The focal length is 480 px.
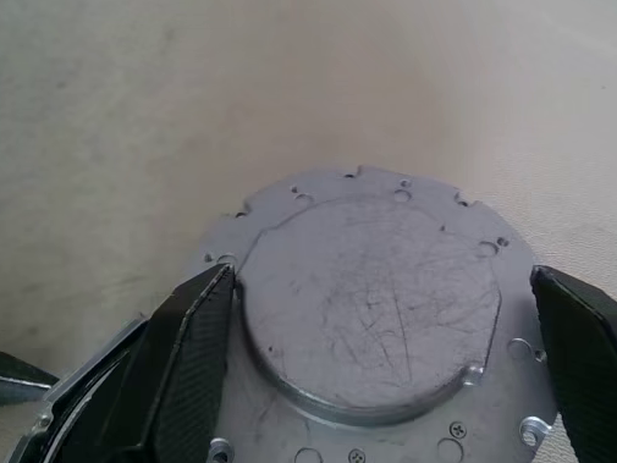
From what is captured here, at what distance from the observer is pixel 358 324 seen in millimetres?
95

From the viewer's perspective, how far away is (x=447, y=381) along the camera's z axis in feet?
0.29

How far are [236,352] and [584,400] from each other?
6.2 cm

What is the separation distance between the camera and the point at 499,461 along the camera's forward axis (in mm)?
83

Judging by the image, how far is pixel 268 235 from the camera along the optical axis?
109 millimetres

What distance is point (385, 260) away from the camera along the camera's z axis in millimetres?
102

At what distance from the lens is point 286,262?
0.10 m

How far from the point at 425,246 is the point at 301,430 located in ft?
0.15

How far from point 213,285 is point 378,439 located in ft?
0.13

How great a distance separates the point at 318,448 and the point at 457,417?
1.01 inches

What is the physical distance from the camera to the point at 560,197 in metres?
0.17

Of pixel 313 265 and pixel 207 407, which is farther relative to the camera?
pixel 313 265

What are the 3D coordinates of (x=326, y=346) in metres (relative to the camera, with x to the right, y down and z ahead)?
(0.004, 0.022, 0.093)

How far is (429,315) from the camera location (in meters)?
0.10

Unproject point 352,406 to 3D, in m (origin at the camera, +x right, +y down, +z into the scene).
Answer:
(0.008, 0.031, 0.086)

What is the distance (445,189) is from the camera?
0.378 feet

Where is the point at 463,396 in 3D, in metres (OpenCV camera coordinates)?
(0.029, 0.030, 0.089)

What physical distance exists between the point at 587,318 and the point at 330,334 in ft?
0.15

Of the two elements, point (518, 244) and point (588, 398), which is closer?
point (588, 398)
